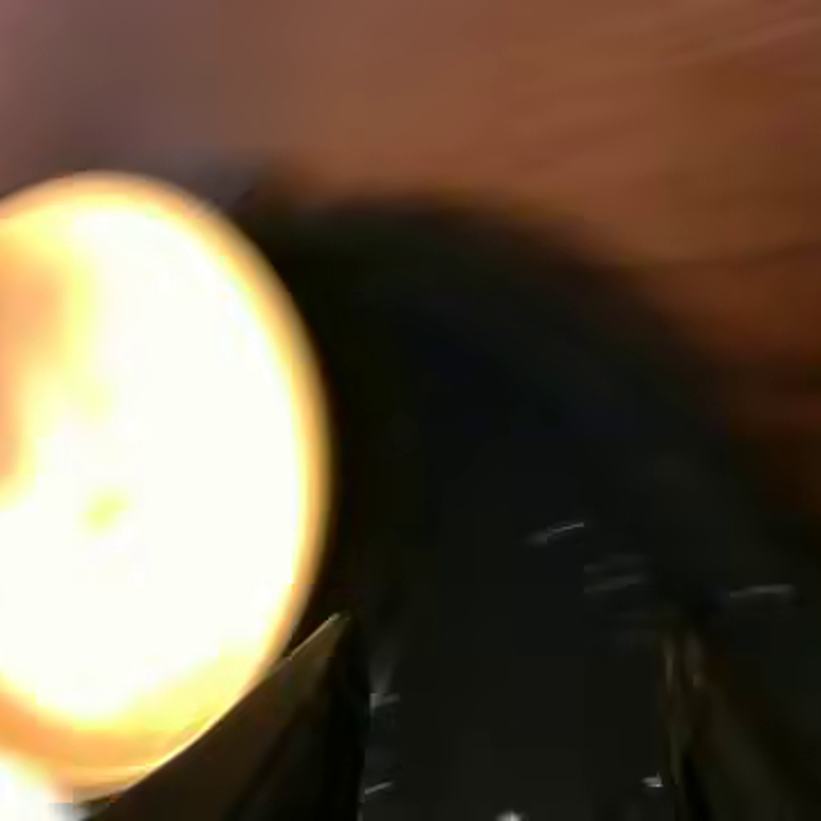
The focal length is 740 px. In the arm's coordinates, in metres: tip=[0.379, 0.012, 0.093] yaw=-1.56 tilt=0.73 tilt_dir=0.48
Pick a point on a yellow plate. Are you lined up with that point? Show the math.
Yellow plate: at (90, 477)
Spot straight below the gripper: (656, 625)
Gap right in the image ≈ -0.192 m
Gap up in the image ≈ 0.044 m
Image right, in the arm's axes = (cos(yaw), sin(yaw)) = (cos(-1.56), sin(-1.56)) = (0.011, -1.000)
Image up, in the arm's axes = (-sin(yaw), cos(yaw)) = (1.000, 0.011)
Move = gap right · image right + gap up · image up = -0.192 · (0.011, -1.000) + 0.044 · (1.000, 0.011) = (0.042, 0.192) m
Goal = tip + move = (0.379, 0.012) + (0.042, 0.192) = (0.421, 0.204) m
Distance to move = √(0.042² + 0.192²) = 0.197 m
Lined up (within 0.02 m)? 0.197 ≥ 0.02, so no
